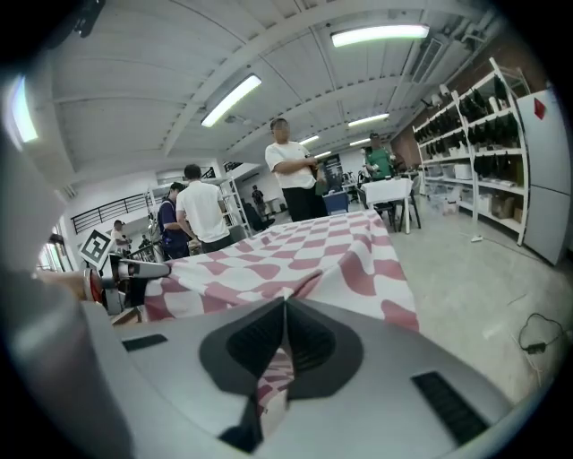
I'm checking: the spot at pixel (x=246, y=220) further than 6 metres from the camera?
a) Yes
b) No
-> b) No
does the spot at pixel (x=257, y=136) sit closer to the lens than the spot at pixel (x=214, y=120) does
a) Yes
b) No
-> b) No
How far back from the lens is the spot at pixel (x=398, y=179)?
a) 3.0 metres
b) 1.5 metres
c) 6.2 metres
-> b) 1.5 metres
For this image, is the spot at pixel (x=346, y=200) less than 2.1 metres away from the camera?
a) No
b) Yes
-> a) No
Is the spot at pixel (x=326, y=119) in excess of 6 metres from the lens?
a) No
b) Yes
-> a) No
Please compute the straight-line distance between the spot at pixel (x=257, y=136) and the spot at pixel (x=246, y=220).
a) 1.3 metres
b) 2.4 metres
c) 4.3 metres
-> b) 2.4 metres
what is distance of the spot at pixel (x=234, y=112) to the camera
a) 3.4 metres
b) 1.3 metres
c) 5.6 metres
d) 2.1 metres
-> d) 2.1 metres
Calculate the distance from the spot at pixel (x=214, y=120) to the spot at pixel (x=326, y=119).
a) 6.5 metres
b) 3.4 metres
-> b) 3.4 metres
